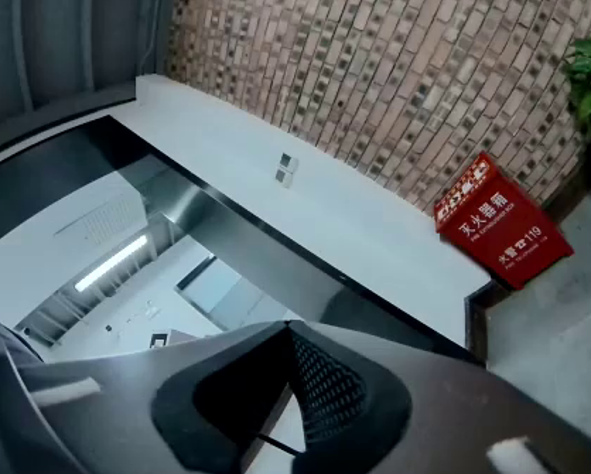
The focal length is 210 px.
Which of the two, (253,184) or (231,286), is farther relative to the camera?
(231,286)

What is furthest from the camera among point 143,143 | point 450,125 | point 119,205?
point 119,205

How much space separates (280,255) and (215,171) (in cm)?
55.0

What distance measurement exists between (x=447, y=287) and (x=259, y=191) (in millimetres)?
1099

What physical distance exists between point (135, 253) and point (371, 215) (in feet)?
12.139

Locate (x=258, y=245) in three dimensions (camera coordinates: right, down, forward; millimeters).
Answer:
(-165, 38, 935)

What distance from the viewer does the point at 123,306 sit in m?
2.867

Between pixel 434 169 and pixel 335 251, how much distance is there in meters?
0.619

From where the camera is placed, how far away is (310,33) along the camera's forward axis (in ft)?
2.501

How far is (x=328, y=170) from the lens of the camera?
1.029 meters

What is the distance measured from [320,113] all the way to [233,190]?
0.591 m

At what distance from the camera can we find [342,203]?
1.036 m

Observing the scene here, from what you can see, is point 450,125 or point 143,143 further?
point 143,143

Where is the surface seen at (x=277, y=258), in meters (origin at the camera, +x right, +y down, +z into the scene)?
(-0.076, 0.092, 0.919)

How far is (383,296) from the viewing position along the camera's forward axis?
2.804ft

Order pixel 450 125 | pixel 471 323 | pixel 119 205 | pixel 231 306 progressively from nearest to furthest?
1. pixel 450 125
2. pixel 471 323
3. pixel 119 205
4. pixel 231 306

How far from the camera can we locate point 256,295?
3.632 m

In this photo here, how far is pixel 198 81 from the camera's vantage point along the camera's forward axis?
3.922 feet

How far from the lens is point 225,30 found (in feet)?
2.951

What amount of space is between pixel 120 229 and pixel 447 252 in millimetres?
2937

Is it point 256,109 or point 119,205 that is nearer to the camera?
point 256,109

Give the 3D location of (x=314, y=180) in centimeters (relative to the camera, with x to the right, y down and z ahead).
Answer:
(9.6, -28.1, 103.9)

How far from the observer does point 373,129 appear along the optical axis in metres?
0.920
